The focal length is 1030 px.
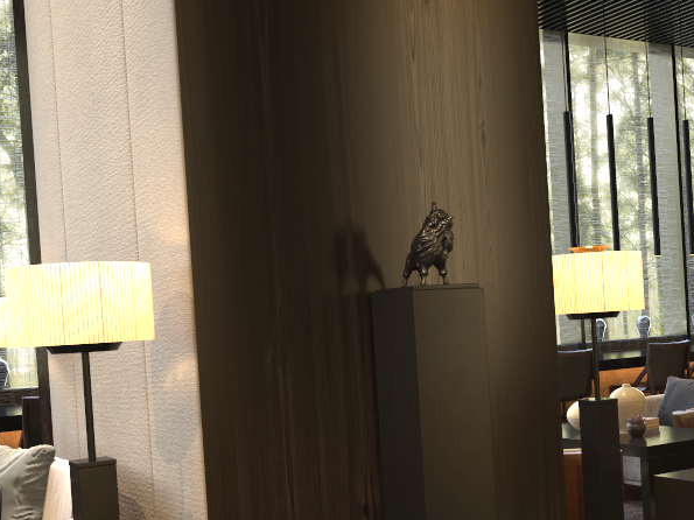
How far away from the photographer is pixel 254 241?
9.72 ft

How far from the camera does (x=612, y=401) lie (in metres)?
3.64

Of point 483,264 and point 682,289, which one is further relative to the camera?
point 682,289

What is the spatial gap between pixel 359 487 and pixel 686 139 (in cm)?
745

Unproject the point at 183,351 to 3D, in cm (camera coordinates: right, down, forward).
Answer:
(-47, 27, 303)

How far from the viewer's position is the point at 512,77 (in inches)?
135

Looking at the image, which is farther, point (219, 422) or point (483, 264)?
point (483, 264)

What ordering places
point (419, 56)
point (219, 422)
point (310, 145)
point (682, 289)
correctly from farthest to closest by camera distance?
1. point (682, 289)
2. point (419, 56)
3. point (310, 145)
4. point (219, 422)

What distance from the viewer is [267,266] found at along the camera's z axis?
2973 mm

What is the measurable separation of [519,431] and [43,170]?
239cm

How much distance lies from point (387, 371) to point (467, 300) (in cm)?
31

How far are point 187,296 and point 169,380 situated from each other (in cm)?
32

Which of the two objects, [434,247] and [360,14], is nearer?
[434,247]

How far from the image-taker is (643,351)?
9.51 meters

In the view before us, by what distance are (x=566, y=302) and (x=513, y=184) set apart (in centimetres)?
47

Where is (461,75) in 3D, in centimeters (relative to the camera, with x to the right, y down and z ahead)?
(37, -59, 334)

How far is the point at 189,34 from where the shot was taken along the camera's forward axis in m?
2.93

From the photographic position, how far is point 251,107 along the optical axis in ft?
9.82

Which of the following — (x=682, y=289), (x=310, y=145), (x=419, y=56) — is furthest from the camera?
(x=682, y=289)

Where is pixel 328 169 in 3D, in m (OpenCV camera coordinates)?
(-0.05, -0.26, 3.09)

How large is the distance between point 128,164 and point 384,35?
93 centimetres

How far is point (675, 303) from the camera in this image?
36.5ft

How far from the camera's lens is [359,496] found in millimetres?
3046
